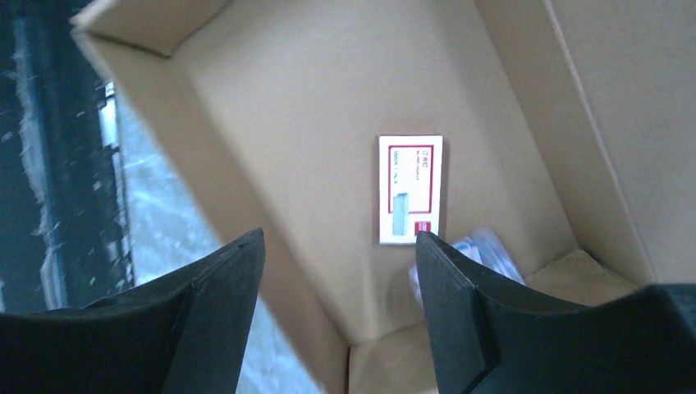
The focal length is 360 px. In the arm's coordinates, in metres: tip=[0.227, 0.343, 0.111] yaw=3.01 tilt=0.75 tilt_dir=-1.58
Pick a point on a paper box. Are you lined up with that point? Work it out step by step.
Paper box: at (267, 84)
Going straight down, the gripper lands at: (362, 205)
Gap right in the image ≈ -0.060 m
Gap up in the image ≈ 0.078 m
Image right, in the arm's axes = (cos(yaw), sin(yaw)) = (cos(3.01), sin(3.01)) = (-0.991, 0.131)
Image up, in the arm's axes = (-sin(yaw), cos(yaw)) = (-0.131, -0.991)
Move = gap right × image right + gap up × image up = -0.060 × (-0.991, 0.131) + 0.078 × (-0.131, -0.991) = (0.049, -0.085) m
Target = tip + move = (0.227, 0.343) + (0.049, -0.085) = (0.276, 0.258) m
Distance to move = √(0.049² + (-0.085)²) = 0.098 m
Lined up (within 0.02 m)? 0.098 ≥ 0.02, so no
